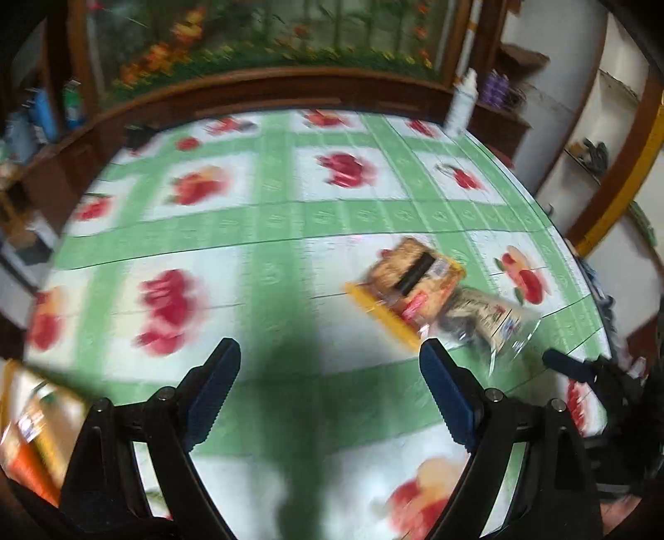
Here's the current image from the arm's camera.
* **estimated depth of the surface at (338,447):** 149 millimeters
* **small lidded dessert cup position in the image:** not in the image
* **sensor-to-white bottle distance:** 383 millimeters
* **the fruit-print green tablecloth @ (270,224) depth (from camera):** 258 millimeters
